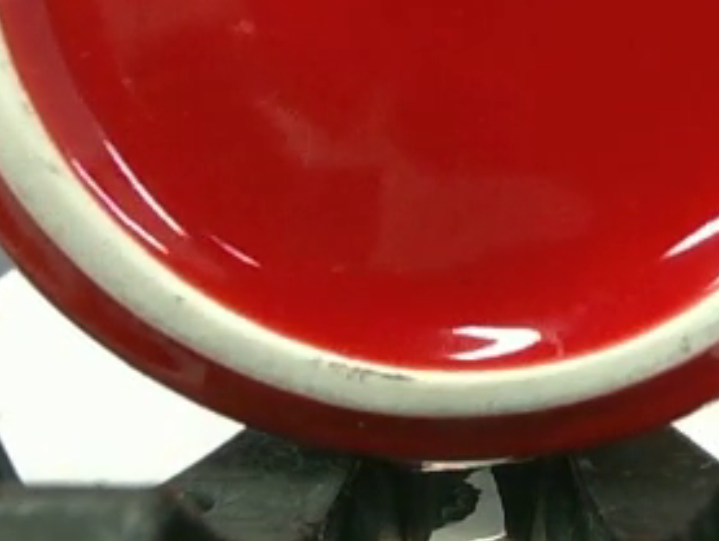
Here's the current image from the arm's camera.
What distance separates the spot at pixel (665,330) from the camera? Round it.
8 cm

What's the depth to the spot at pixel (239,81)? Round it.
8 cm

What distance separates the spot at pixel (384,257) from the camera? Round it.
8 cm

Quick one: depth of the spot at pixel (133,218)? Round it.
8 cm

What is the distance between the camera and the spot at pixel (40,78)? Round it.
8 cm

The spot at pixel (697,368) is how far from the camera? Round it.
8 cm

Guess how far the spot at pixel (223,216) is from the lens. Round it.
8 cm

